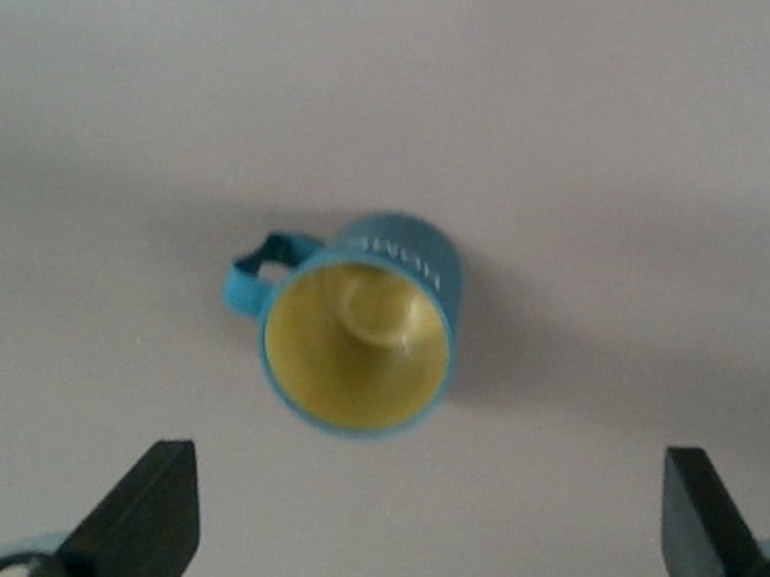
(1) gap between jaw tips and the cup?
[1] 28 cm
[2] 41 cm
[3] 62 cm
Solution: 1
